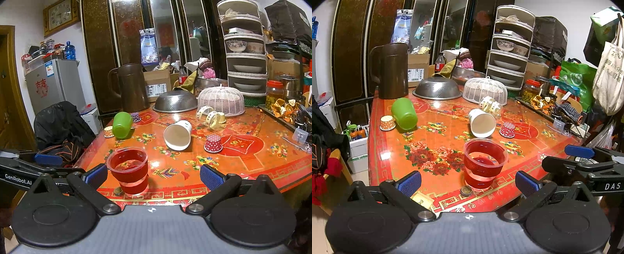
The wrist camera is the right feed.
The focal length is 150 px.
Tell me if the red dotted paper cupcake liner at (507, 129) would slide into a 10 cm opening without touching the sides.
yes
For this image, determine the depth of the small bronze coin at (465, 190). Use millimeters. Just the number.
258
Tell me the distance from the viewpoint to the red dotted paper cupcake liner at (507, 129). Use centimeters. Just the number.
42.6
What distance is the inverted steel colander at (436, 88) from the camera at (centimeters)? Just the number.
63.6
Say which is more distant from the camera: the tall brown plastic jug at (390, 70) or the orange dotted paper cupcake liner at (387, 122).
tall brown plastic jug
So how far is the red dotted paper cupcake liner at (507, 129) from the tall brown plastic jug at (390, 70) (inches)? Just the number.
21.5
